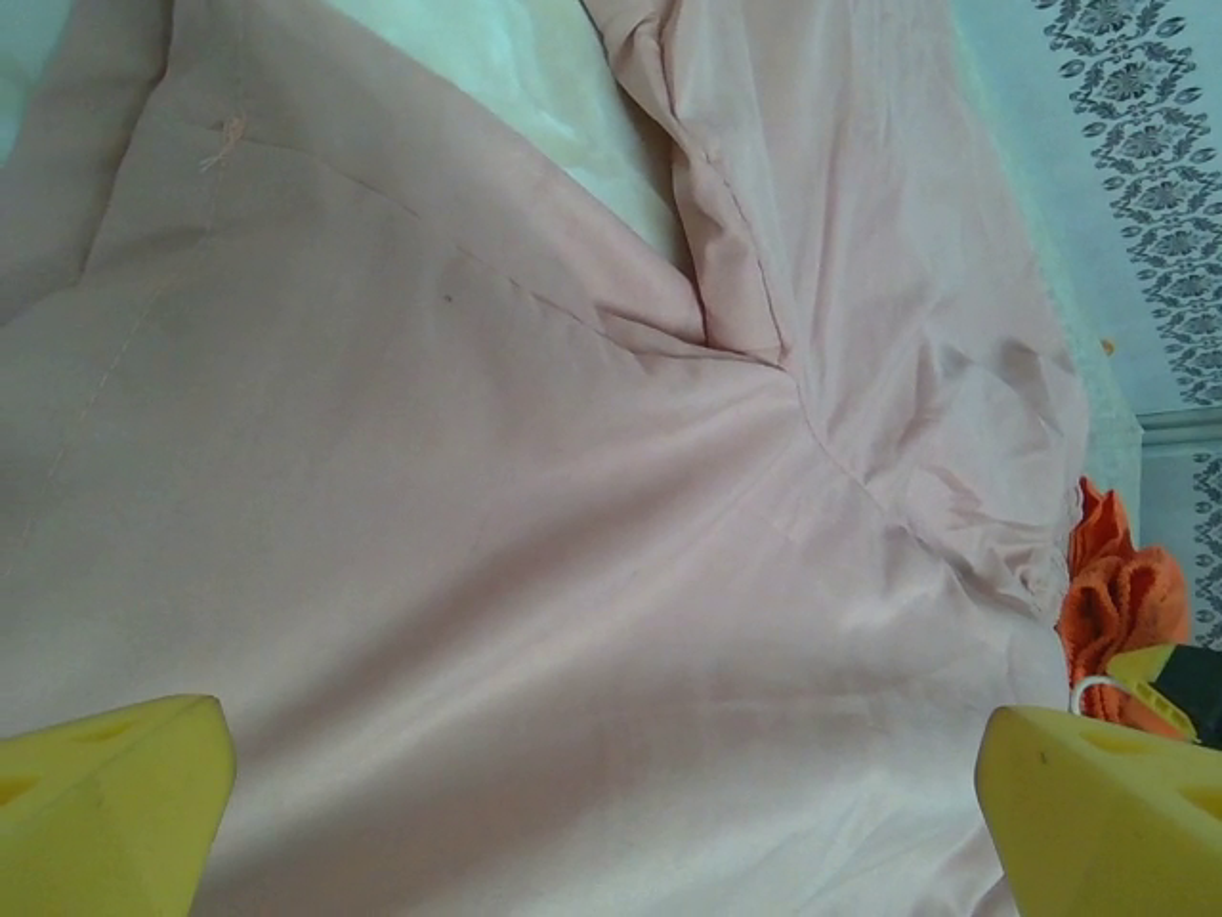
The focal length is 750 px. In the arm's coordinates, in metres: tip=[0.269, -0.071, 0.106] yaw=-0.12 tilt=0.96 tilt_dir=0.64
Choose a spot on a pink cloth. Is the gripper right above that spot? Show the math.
Pink cloth: pixel (596, 583)
Spot straight below the gripper: (283, 670)
Error right in the picture ≈ 0.091 m
Error up in the picture ≈ 0.018 m
Picture right, in the arm's axes = (cos(yaw), sin(yaw)) = (cos(-0.12), sin(-0.12)) = (0.993, -0.120)
Picture up, in the arm's axes = (-sin(yaw), cos(yaw)) = (0.120, 0.993)
Move = error right × picture right + error up × picture up = 0.091 × (0.993, -0.120) + 0.018 × (0.120, 0.993) = (0.093, 0.007) m
Goal = tip + move = (0.269, -0.071) + (0.093, 0.007) = (0.362, -0.064) m
Distance to move = √(0.093² + 0.007²) = 0.093 m
Lined up (within 0.02 m)? 0.093 ≥ 0.02, so no
